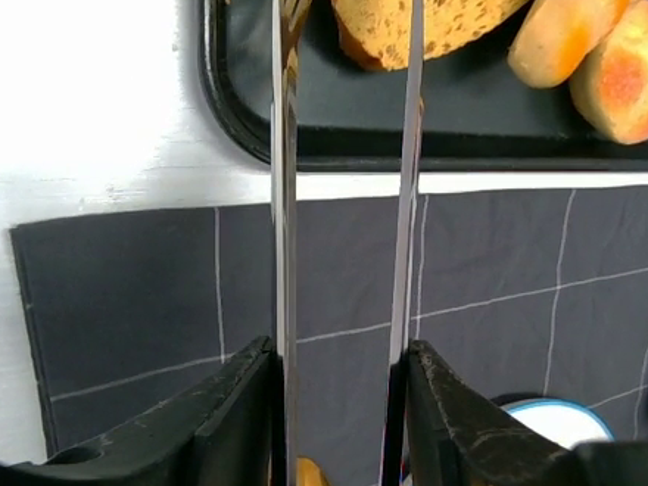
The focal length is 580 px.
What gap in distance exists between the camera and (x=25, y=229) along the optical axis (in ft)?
0.657

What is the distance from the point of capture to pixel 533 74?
0.778ft

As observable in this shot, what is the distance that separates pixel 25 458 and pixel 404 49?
210 mm

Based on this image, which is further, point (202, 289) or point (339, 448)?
point (339, 448)

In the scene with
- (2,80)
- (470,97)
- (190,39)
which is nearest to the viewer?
(2,80)

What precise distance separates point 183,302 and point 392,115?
4.66 inches

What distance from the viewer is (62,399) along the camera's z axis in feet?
0.707

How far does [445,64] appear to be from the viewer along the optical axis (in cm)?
26.1

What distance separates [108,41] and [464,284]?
0.626ft

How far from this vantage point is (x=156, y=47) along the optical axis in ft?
0.687

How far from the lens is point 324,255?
0.830 ft

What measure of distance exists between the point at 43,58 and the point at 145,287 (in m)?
0.084

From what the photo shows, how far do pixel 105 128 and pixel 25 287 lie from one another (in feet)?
0.201

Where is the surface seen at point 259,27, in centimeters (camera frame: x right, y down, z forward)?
(-2.4, -8.0, 22.4)

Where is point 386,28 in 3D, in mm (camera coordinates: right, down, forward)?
(24, -80, 221)

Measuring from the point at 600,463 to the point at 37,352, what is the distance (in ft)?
0.704

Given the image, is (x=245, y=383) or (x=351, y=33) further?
(x=351, y=33)

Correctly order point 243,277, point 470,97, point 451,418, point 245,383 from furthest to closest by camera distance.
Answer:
point 470,97 > point 243,277 > point 245,383 > point 451,418

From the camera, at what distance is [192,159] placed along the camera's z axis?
0.728 ft

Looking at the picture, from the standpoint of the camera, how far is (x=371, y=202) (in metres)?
0.258

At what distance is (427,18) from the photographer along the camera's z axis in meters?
0.226

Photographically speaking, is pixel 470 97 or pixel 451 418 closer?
pixel 451 418

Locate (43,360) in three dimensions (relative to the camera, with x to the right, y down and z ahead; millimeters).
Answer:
(-100, 42, 210)
